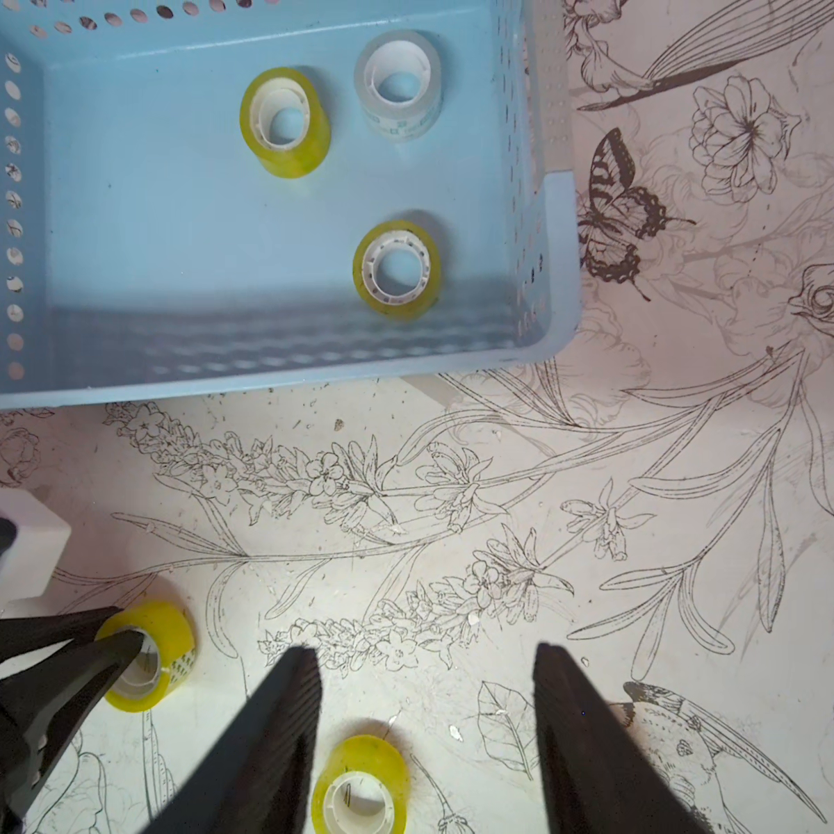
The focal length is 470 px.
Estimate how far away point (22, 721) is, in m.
0.176
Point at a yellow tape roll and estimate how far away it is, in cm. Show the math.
Position in the image: (281, 88)
Edges: (245, 141), (322, 106)
Size in pixels = √((322 − 245)² + (141 − 106)²) = 85 px
True size ≈ 4.5 cm
Distance = focal length × true size ÷ size in pixels = 470 × 4.5 ÷ 85 = 24.9 cm
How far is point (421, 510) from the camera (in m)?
0.254
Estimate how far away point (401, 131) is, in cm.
25.8
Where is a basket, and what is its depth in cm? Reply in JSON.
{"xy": [151, 270], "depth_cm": 27.2}
